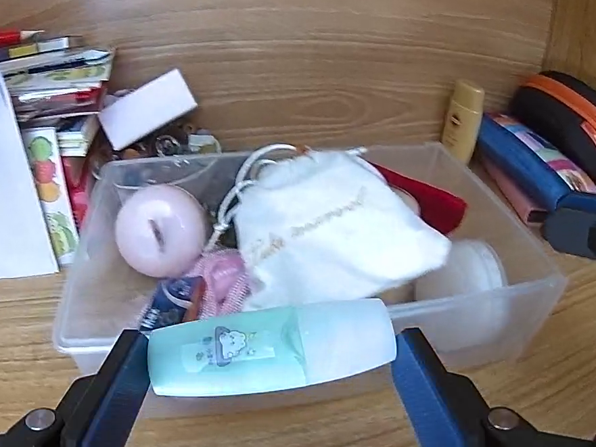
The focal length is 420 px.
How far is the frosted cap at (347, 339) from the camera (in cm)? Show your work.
True size ≈ 2.2 cm
Edges: (341, 300), (353, 375)
Apparent size = √((353 - 341)² + (375 - 300)²) = 76 px
Distance = focal length · true size / apparent size = 420 · 2.2 / 76 = 12.2 cm
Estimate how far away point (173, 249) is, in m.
0.254
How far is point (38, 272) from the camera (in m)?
0.284
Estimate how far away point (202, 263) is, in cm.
26.0
